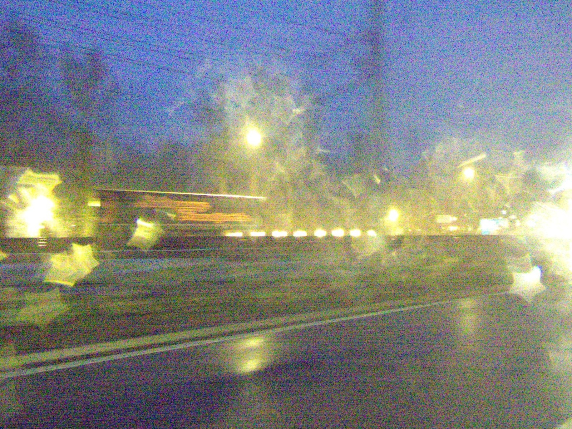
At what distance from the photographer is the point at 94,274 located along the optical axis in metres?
6.74

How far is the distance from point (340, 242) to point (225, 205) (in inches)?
782

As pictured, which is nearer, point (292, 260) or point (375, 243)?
point (292, 260)

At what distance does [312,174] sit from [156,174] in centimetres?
2055

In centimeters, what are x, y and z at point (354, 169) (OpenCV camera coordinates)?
(235, -149, 1202)

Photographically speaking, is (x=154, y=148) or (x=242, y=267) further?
(x=154, y=148)

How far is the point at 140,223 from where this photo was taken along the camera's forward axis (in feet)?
90.0

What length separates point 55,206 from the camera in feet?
106

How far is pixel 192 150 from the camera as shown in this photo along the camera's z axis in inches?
1572

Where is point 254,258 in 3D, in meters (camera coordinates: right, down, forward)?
(-0.80, 1.09, 9.13)

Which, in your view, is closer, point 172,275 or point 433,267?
point 172,275

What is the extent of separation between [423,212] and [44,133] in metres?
40.3

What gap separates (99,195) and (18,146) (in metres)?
18.8

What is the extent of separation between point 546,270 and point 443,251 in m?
3.20

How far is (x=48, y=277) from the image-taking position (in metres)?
6.47

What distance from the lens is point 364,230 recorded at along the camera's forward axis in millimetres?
12396

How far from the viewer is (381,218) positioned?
1226 cm

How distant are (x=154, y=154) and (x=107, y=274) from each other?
4173cm

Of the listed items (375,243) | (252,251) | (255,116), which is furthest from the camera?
(375,243)

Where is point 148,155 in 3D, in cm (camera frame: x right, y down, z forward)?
(-1751, -725, 4576)

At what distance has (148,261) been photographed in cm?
832

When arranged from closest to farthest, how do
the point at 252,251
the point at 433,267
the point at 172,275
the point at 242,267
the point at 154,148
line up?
the point at 172,275 → the point at 242,267 → the point at 433,267 → the point at 252,251 → the point at 154,148

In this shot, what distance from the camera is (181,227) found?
29.1 metres
